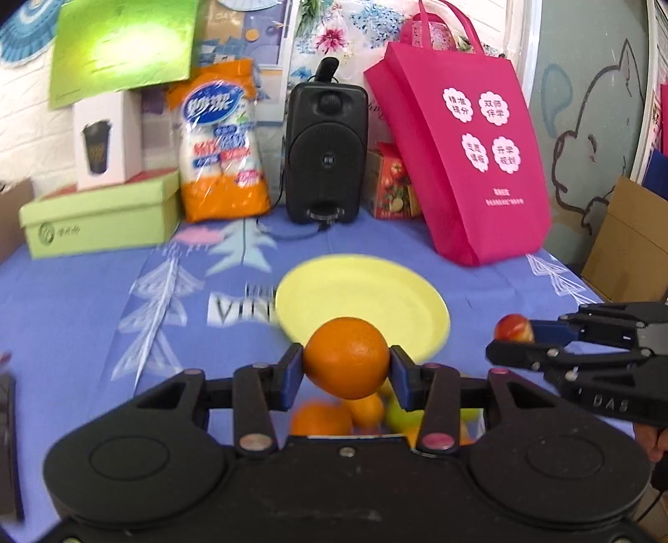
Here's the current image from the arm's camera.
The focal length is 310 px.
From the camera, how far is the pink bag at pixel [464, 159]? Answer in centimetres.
Maybe 48.4cm.
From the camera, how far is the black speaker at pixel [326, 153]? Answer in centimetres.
Maybe 47.4cm.
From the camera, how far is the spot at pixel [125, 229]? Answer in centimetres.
Maybe 39.3cm.
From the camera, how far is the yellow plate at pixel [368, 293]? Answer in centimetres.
Maybe 39.1cm.
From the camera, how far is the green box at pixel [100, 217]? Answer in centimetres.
Maybe 37.4cm.
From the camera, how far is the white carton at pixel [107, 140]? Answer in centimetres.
Maybe 35.8cm.
